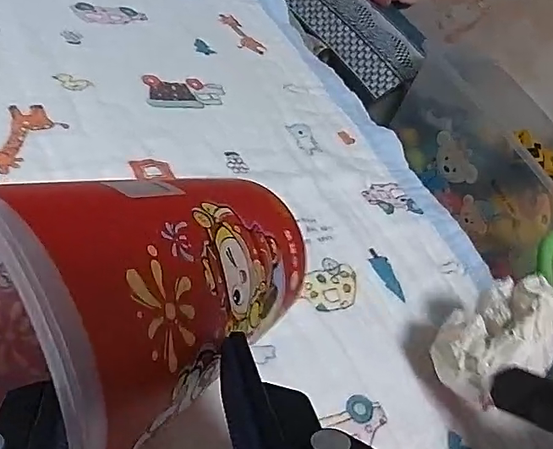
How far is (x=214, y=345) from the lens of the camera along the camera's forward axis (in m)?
0.116

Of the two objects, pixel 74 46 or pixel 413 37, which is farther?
pixel 413 37

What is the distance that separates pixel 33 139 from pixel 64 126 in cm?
1.9

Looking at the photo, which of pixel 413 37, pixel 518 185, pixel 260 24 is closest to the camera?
pixel 260 24

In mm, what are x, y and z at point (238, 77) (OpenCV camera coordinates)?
(-23, -95, 330)

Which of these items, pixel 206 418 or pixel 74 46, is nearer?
pixel 206 418

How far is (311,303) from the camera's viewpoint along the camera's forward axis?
229 millimetres

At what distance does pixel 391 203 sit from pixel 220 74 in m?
0.134

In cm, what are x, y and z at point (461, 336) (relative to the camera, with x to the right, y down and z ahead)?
(7.7, 4.5, 20.2)

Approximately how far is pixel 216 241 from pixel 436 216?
0.796 feet

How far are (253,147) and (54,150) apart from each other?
0.112 meters

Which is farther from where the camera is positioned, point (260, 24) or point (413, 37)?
point (413, 37)

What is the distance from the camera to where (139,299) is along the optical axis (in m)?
0.096

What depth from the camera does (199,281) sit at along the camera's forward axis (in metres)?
0.114

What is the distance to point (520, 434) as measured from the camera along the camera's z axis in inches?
9.70

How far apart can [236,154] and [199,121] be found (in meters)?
0.028

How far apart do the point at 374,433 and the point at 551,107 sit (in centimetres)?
99.1

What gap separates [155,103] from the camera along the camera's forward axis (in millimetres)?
269

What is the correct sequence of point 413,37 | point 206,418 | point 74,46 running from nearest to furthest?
point 206,418 → point 74,46 → point 413,37

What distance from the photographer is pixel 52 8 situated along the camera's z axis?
288 millimetres

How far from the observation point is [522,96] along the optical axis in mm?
998

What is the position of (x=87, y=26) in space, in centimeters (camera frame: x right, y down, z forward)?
(-11.3, -12.4, 29.2)

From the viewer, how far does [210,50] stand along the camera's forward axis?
33.8 centimetres
